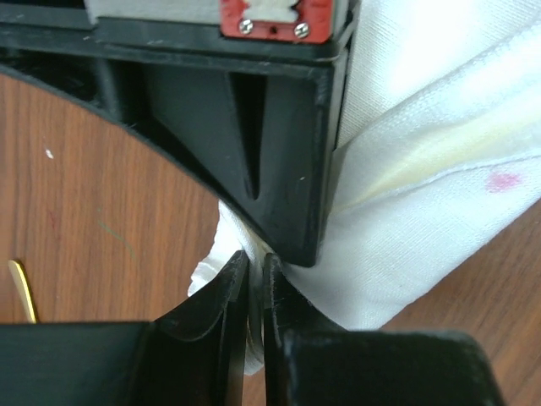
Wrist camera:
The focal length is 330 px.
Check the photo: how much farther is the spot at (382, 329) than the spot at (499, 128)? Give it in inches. 1.6 inches
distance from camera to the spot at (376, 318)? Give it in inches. 5.5 inches
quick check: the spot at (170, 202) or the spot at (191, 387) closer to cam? The spot at (191, 387)
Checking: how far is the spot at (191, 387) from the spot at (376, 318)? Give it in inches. 3.8 inches
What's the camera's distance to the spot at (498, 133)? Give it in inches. 4.4 inches
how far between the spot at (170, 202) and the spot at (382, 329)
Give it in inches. 4.9 inches
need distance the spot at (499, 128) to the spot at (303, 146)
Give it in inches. 2.8 inches
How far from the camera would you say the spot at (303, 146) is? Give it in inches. 3.6 inches
